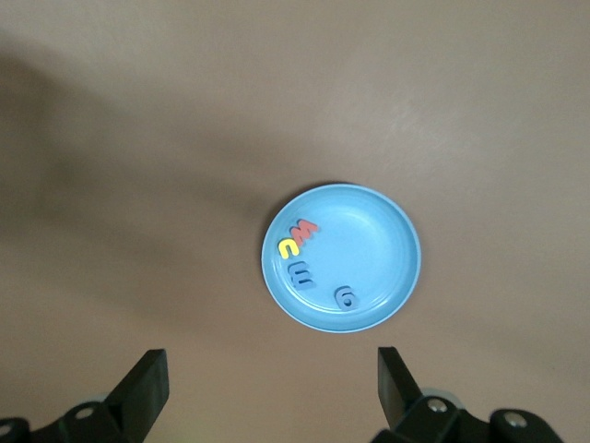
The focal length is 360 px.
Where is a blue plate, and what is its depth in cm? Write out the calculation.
Location: (341, 248)
Edge pixels: (287, 312), (395, 204)
Span in pixels = √((395 - 287)² + (312 - 204)²) = 153 px
True span ≈ 19.6 cm
Depth = focal length × true span / span in pixels = 360 × 19.6 / 153 = 46.1 cm
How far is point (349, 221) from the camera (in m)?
0.452
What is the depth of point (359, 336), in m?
0.496
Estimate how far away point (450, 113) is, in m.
0.418
